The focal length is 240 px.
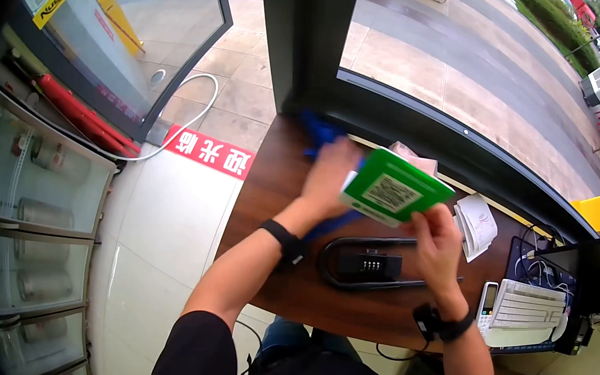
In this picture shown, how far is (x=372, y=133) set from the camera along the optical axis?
0.477m

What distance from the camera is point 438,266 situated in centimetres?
27.4

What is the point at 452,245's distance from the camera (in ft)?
0.888

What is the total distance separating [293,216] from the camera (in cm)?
38.9

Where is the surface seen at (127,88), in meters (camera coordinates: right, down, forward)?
(-1.348, -0.764, 1.389)

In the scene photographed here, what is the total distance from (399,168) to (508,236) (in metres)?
0.499

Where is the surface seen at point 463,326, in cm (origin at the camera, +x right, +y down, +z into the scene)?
(23.6, 20.6, 25.0)

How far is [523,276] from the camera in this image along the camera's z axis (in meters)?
0.417

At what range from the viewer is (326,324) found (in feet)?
1.325

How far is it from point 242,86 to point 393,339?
1828 mm

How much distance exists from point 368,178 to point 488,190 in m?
0.384

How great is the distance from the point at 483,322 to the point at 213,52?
2287 mm

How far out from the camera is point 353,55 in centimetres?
172.0

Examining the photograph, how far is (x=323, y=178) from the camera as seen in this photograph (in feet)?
1.436

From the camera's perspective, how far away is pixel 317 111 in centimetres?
48.1

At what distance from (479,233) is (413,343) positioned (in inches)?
11.53

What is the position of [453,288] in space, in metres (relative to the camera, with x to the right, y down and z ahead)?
(0.216, 0.145, 0.271)

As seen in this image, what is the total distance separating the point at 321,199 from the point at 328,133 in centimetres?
15.0
